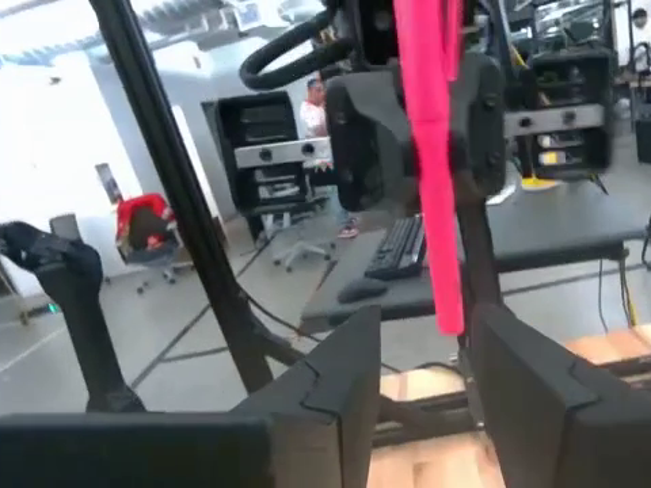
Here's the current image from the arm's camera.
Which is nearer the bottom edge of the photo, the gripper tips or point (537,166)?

the gripper tips

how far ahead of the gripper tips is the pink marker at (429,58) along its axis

3 centimetres

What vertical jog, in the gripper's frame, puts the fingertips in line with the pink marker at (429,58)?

up: 6 centimetres

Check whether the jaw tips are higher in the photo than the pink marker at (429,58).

no

